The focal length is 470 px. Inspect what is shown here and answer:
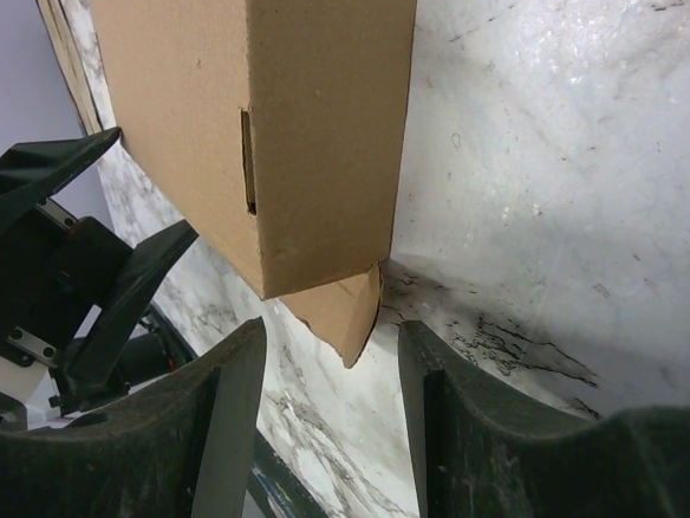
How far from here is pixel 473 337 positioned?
0.501ft

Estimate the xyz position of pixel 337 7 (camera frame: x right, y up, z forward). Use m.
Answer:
(-0.002, 0.065, 0.122)

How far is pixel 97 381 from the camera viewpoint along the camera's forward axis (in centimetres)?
27.9

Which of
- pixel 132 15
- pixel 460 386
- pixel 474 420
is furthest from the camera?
pixel 132 15

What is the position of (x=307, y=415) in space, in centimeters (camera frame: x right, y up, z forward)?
(-2.4, -10.1, 29.8)

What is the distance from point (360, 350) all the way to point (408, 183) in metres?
0.07

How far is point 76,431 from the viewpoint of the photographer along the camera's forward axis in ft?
0.21

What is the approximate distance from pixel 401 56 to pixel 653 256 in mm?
88

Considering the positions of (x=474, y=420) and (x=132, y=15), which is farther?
(x=132, y=15)

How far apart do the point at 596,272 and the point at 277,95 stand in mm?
93

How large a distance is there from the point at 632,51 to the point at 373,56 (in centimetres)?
6.7

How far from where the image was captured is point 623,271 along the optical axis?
0.347 feet

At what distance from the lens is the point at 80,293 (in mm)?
295

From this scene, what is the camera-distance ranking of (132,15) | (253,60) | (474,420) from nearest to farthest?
(474,420) → (253,60) → (132,15)

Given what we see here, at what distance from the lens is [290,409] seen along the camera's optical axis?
12.75 inches

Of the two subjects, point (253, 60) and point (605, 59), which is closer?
point (605, 59)

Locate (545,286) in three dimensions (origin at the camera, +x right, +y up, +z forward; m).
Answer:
(0.054, -0.008, 0.124)

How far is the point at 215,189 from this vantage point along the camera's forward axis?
161 millimetres

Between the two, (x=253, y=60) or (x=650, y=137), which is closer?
(x=650, y=137)

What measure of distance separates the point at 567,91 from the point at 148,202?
483mm

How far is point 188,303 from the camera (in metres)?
0.49

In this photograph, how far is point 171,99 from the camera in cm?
17.4

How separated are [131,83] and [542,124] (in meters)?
0.18
